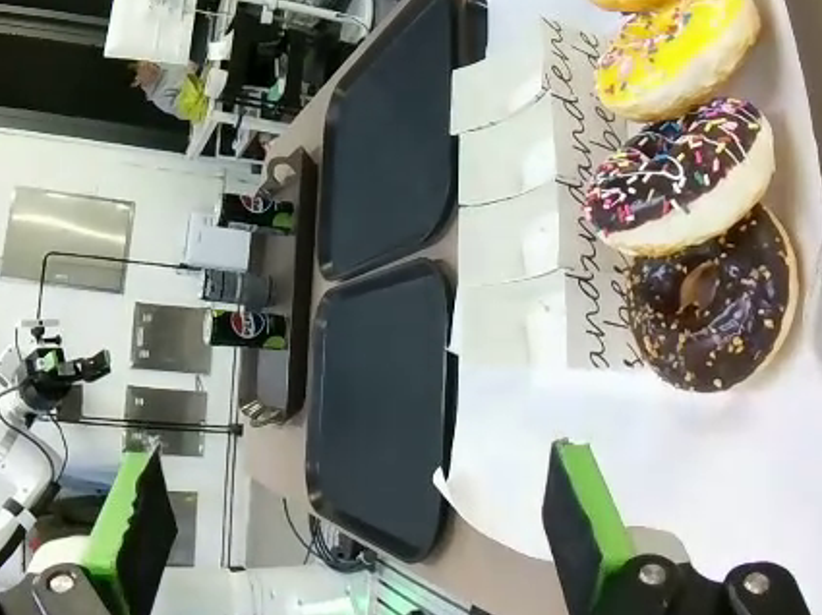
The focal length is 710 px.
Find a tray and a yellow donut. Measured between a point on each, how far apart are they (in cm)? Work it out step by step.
Tray: at (383, 368), depth: about 66.0 cm
Yellow donut: at (675, 51), depth: about 26.1 cm
Offset in the image plane: about 20.7 cm
Depth offset = 66.0 - 26.1 = 39.9 cm
Total distance = sqrt(offset in the image plane^2 + depth offset^2) = sqrt(20.7^2 + 39.9^2) = 44.9 cm
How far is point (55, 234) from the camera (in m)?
3.496
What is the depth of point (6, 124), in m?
3.481
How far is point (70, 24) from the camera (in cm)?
359.1
